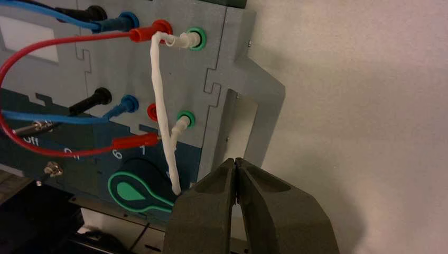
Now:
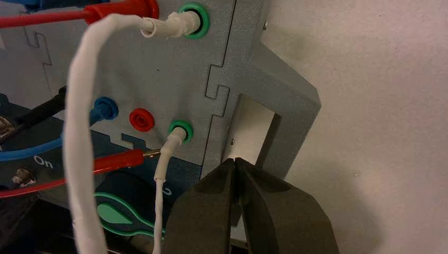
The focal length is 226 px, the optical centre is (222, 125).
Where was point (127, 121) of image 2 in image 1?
[145, 113]
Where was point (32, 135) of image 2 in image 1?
[66, 130]
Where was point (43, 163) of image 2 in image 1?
[72, 154]
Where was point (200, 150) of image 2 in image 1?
[200, 135]
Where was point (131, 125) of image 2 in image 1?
[148, 116]
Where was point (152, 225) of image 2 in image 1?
[161, 199]
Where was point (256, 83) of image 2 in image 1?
[239, 80]
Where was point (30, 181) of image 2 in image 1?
[58, 172]
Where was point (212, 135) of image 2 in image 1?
[209, 122]
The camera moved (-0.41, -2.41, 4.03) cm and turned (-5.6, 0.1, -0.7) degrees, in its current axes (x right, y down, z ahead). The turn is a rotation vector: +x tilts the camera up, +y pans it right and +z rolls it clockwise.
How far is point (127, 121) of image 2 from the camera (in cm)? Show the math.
Match in image 1: (145, 113)
Lens distortion: small
With the camera's turn undone = (145, 113) rotated by (5.6, -0.1, 0.7) degrees = (144, 90)
Shift in y = 90 - 121 = -31 px
Pixels from centre = 90 - 125 = -35 px
Depth = (focal length × move down - pixels from centre × move ahead) / shift = (226 × (-2.41) - (-35) × 4.03) / (-31) = (-544.66 - (-141.05)) / (-31) = -403.61 / (-31) = 13.0 cm
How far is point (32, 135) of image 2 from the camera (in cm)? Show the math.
Match in image 1: (66, 130)
Lens distortion: small
With the camera's turn undone = (66, 130) rotated by (5.6, -0.1, 0.7) degrees = (65, 106)
Shift in x = 65 - 32 = 33 px
Pixels from centre = 65 - 222 = -157 px
Depth = (focal length × move right - pixels from centre × move ahead) / shift = (226 × (-0.41) - (-157) × 4.03) / 33 = (-92.66 - (-632.71)) / 33 = 540.05 / 33 = 16.4 cm
